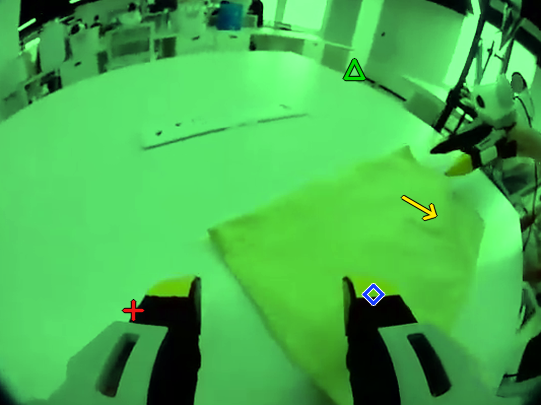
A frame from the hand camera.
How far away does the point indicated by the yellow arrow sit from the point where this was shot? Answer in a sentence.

Along the camera's viewing axis, the point indicated by the yellow arrow is 240 mm out.

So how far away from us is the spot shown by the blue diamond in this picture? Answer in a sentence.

The camera sees the spot shown by the blue diamond at a depth of 88 mm.

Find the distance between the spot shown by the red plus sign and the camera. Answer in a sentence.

The spot shown by the red plus sign appears at a camera distance of 125 mm.

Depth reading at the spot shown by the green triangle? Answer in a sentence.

The distance between the lens and the spot shown by the green triangle is 3437 mm.

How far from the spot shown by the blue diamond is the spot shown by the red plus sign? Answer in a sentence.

As the crow flies, the spot shown by the red plus sign to the spot shown by the blue diamond is 161 mm.

